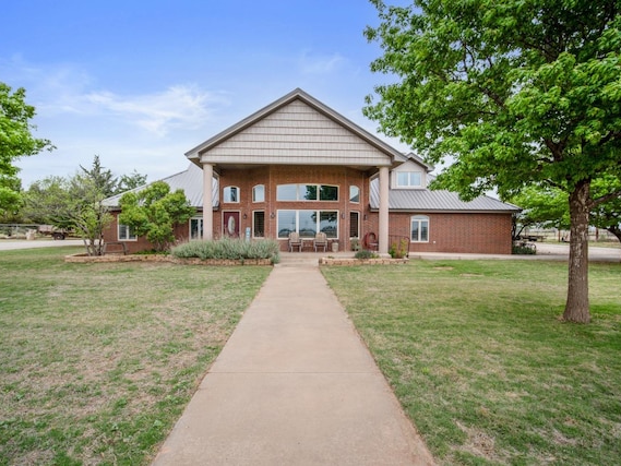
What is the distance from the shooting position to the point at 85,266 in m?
12.2

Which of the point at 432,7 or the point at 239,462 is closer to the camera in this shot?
the point at 239,462

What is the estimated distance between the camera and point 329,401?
9.67ft

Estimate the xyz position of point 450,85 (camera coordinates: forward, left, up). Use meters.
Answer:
(5.52, -2.36, 2.51)

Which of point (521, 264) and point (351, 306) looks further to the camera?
point (521, 264)

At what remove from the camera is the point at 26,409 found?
8.71 ft

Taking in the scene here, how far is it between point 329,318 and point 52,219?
1403cm

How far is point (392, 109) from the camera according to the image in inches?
281

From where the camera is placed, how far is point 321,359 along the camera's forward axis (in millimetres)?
3927

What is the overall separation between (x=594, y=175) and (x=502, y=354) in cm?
348

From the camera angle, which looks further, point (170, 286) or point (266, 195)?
point (266, 195)

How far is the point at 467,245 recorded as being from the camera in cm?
2039

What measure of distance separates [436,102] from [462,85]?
596 mm

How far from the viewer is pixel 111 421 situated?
250 cm

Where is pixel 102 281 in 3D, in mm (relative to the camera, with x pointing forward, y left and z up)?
(9153, 6228, -1433)

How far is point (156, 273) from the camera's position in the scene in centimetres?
1066

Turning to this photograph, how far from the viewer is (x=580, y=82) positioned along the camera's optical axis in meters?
3.98

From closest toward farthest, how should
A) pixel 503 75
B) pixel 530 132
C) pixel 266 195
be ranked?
pixel 530 132 < pixel 503 75 < pixel 266 195

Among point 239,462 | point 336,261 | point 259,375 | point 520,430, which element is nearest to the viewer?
point 239,462

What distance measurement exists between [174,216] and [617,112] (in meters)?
15.5

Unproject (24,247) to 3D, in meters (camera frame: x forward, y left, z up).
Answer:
(23.17, 21.87, -1.09)

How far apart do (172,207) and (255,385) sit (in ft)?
44.0

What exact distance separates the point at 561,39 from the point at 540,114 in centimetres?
249
